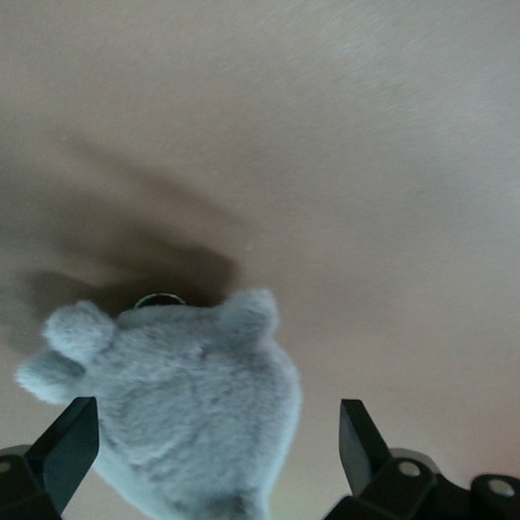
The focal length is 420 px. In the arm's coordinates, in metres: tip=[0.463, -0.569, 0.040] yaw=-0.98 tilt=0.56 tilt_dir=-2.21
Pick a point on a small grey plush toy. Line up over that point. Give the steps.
Small grey plush toy: at (194, 385)
Spot straight below the gripper: (218, 423)
Error right in the picture ≈ -0.007 m
Error up in the picture ≈ 0.024 m
Picture right, in the arm's axes = (cos(yaw), sin(yaw)) = (cos(-0.98), sin(-0.98)) = (0.557, -0.830)
Picture up, in the arm's axes = (-sin(yaw), cos(yaw)) = (0.830, 0.557)
Move = error right × picture right + error up × picture up = -0.007 × (0.557, -0.830) + 0.024 × (0.830, 0.557) = (0.016, 0.019) m
Goal = tip + move = (0.463, -0.569) + (0.016, 0.019) = (0.479, -0.550) m
Distance to move = √(0.016² + 0.019²) = 0.025 m
Lined up before moving (within 0.02 m)? 0.025 ≥ 0.02, so no
